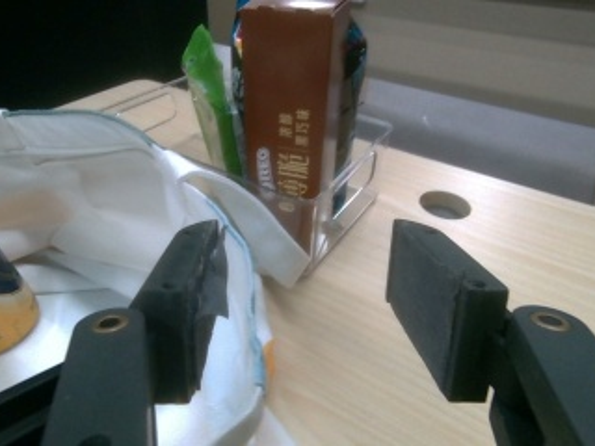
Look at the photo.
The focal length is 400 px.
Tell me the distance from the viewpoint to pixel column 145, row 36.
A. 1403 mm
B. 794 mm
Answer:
A
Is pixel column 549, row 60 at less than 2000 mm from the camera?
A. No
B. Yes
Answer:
B
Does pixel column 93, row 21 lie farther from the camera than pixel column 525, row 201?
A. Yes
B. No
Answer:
A
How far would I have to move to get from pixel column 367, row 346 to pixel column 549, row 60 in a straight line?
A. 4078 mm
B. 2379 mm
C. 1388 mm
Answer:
C
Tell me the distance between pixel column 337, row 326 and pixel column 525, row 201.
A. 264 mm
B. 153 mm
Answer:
A
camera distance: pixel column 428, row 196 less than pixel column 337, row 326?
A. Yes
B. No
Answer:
B
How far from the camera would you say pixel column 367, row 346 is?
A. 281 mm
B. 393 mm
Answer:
A
